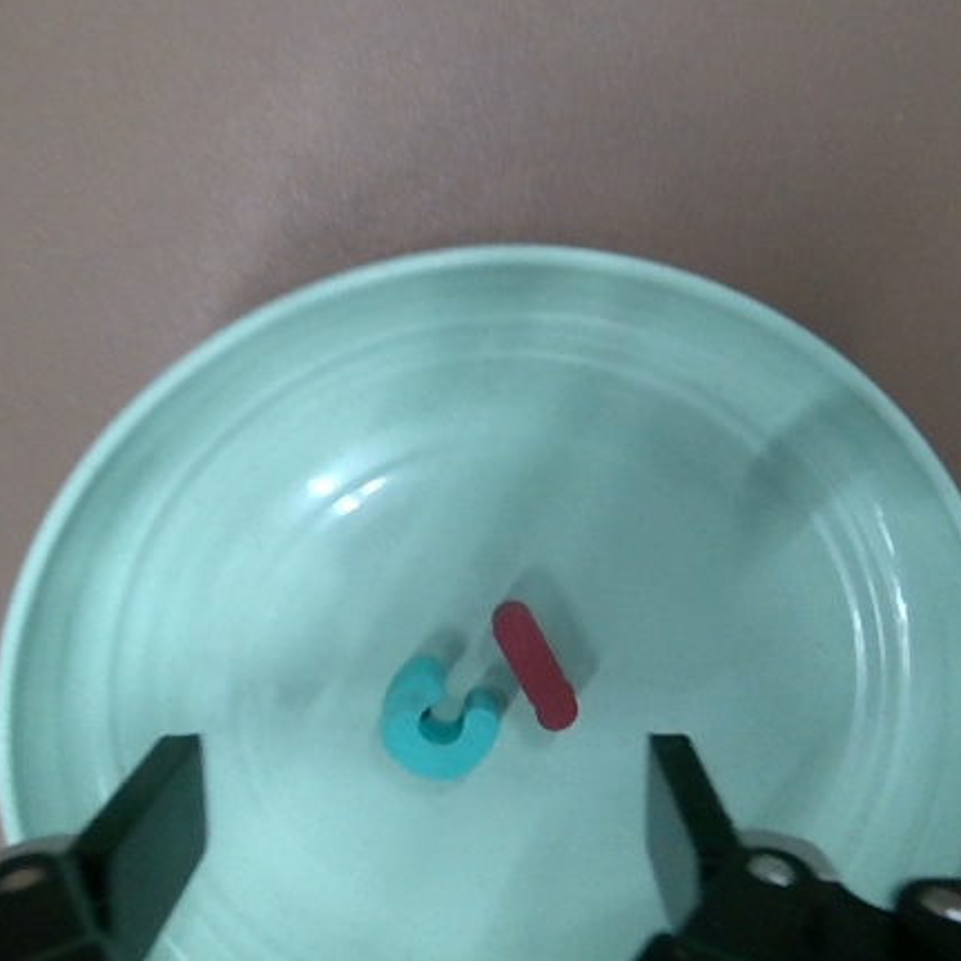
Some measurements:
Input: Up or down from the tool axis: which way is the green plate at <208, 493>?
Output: Up.
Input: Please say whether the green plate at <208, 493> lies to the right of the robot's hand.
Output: No.
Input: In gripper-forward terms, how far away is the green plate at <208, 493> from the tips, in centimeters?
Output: Approximately 0.8 cm.
